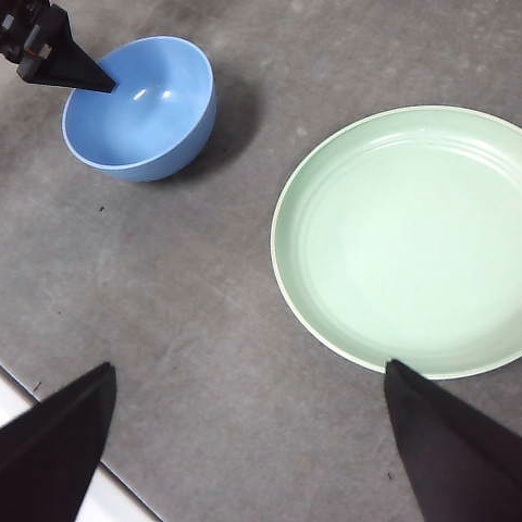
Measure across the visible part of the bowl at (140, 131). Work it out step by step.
Real size ≈ 12.8 cm
Edge pixels: (95, 167), (200, 50)
Apparent size = √((200 - 95)² + (167 - 50)²) = 157 px
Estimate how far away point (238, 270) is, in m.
0.379
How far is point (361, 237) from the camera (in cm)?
35.6
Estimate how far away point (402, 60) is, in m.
0.417
